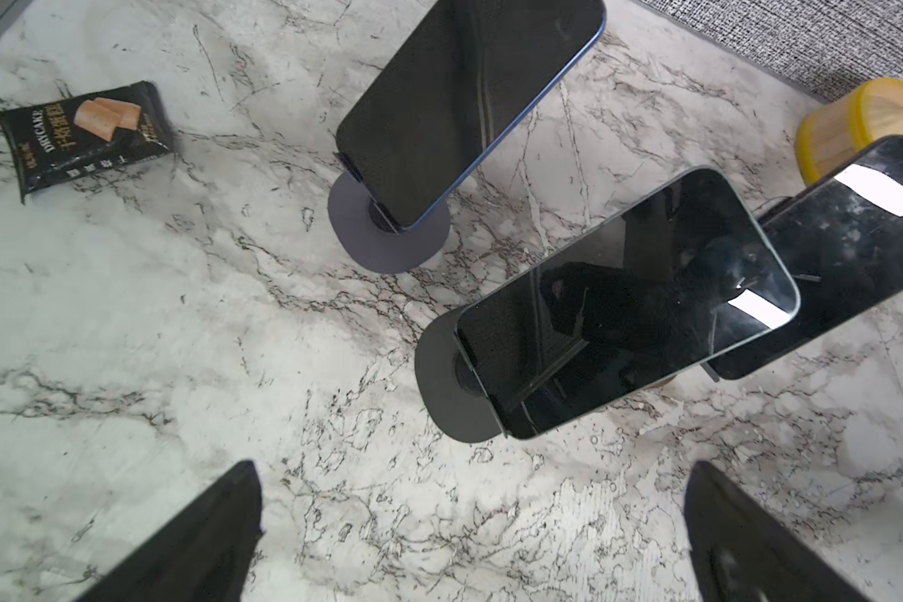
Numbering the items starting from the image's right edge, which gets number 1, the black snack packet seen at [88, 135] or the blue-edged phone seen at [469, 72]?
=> The blue-edged phone.
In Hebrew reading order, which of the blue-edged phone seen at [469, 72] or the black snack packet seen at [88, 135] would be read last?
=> The black snack packet.
